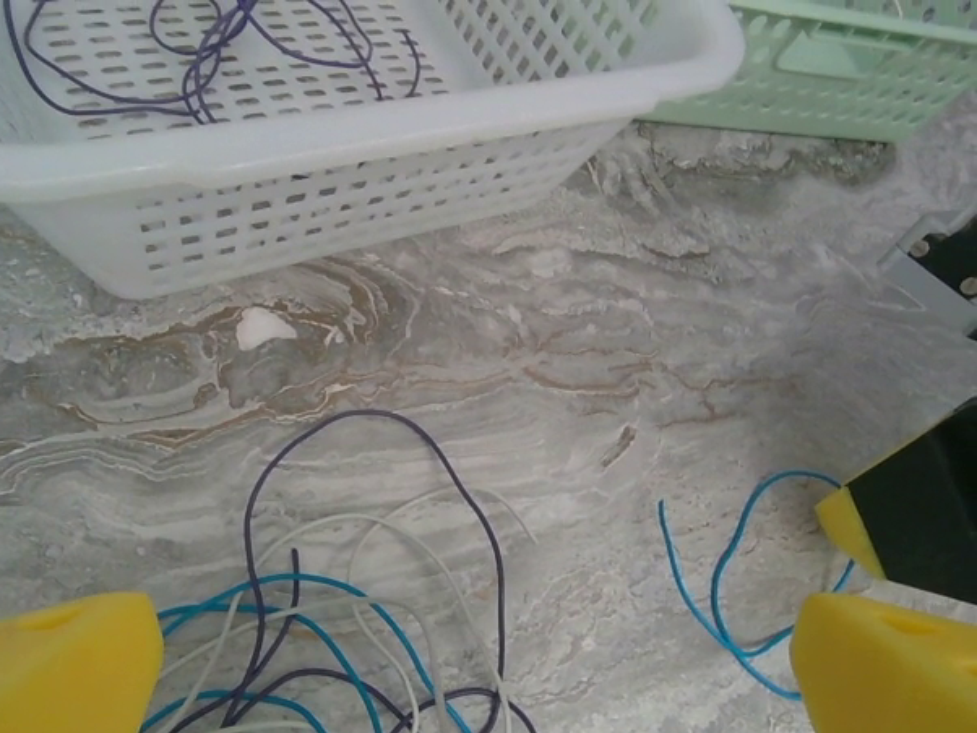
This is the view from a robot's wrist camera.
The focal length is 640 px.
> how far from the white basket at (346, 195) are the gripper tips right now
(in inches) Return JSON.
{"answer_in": 6.1}
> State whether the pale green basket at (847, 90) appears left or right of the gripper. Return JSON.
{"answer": "right"}
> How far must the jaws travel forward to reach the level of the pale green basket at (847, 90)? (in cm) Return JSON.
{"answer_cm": 33.5}
